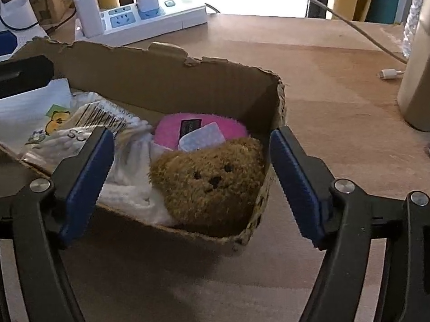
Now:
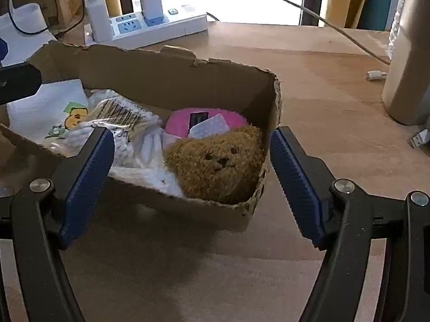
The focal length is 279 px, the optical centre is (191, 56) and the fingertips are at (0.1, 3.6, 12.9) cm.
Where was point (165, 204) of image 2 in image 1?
[147, 231]
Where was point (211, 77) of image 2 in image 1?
[206, 78]
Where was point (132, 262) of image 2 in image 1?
[114, 285]
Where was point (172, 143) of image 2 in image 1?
[158, 156]
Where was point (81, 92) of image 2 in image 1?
[67, 93]
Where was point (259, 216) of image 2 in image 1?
[258, 239]
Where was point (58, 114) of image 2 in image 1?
[41, 118]
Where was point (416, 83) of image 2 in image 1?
out of view
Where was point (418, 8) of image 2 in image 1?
out of view
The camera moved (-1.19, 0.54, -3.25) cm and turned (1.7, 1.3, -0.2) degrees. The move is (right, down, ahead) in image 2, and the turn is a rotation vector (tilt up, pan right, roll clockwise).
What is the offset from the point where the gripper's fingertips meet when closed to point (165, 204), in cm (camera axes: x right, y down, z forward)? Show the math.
Same point in image 1: (147, 231)
Lens distortion: too large to triangulate
Depth by eye ≈ 17.2 cm
Right of the camera ≈ -1.7 cm
Down from the camera ≈ 10.2 cm
Offset = (right, down, depth) − fingertips = (-1.7, 10.2, 17.2) − (0.1, 3.6, 12.9) = (-1.8, 6.6, 4.3) cm
Between the fingers? no
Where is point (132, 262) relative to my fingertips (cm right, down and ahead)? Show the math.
Same point in image 1: (114, 285)
Lens distortion: too large to triangulate
Depth by eye ≈ 16.7 cm
Right of the camera ≈ -4.5 cm
Down from the camera ≈ 15.8 cm
Offset = (right, down, depth) − fingertips = (-4.5, 15.8, 16.7) − (0.1, 3.6, 12.9) = (-4.6, 12.2, 3.8) cm
Between the fingers? no
